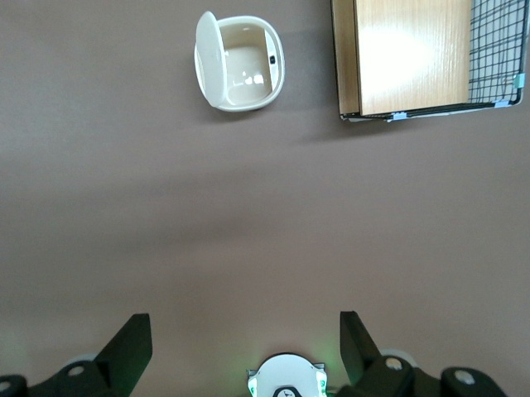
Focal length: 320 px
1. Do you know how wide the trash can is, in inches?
5.2
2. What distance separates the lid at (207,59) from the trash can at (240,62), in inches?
6.4
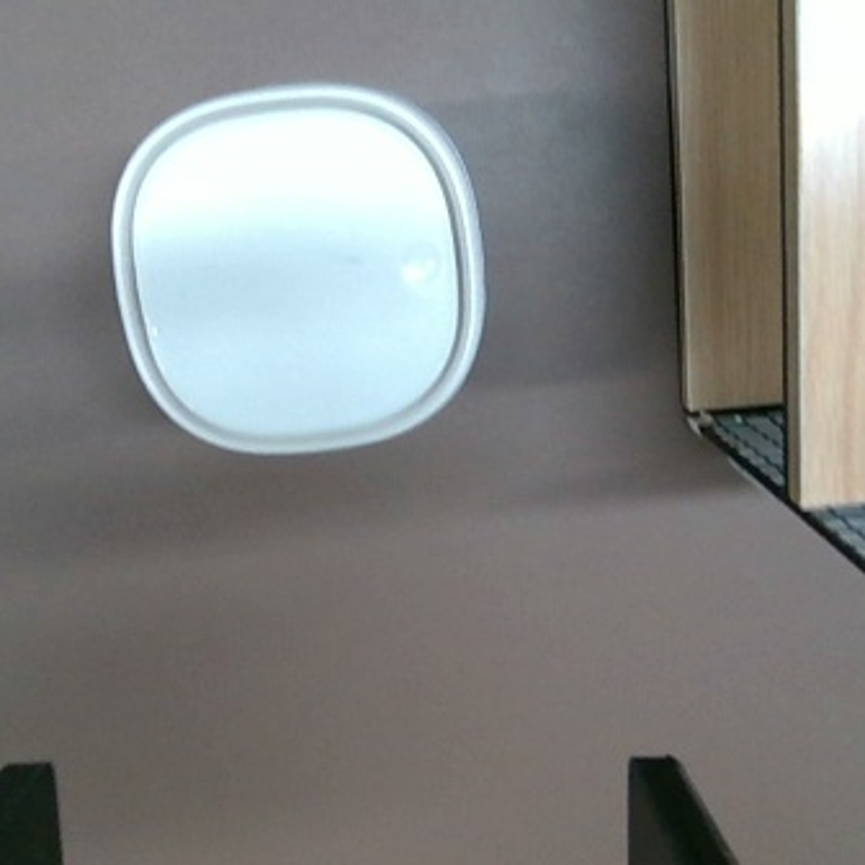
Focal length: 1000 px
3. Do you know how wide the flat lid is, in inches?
5.2
